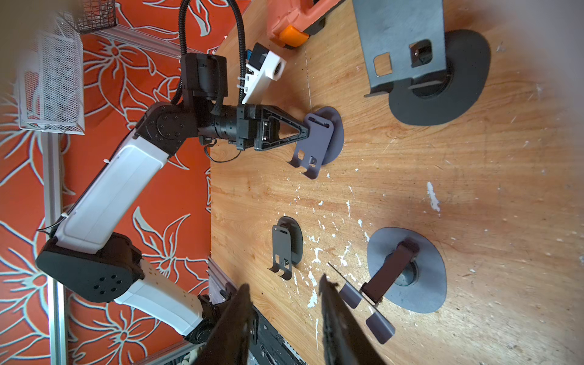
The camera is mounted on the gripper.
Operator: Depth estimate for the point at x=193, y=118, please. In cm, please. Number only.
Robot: 33.2
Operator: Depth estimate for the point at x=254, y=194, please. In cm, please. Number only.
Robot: 50.8
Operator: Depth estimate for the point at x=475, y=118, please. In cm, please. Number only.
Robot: 18.0
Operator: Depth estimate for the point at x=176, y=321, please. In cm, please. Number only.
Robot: 44.4
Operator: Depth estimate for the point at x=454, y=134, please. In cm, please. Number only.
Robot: 19.2
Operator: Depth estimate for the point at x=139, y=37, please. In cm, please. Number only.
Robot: 67.2
